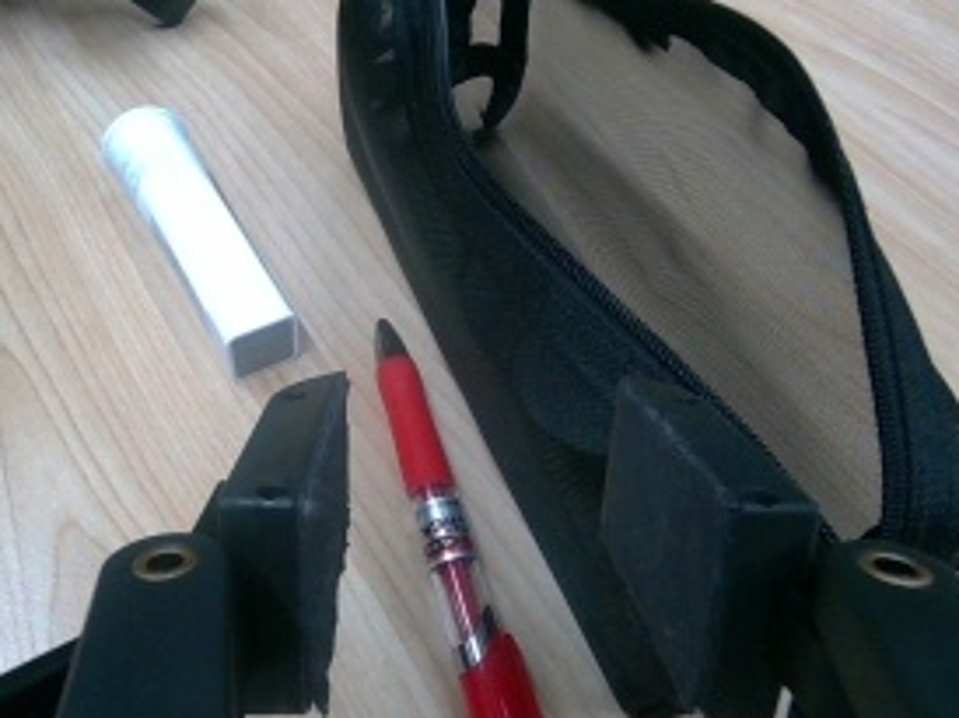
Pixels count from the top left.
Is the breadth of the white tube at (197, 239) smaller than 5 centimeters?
yes
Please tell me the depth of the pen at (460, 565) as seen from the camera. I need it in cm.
17.1
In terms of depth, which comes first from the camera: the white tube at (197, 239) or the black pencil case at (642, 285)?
white tube
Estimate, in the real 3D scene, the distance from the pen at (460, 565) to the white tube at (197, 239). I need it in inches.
4.3
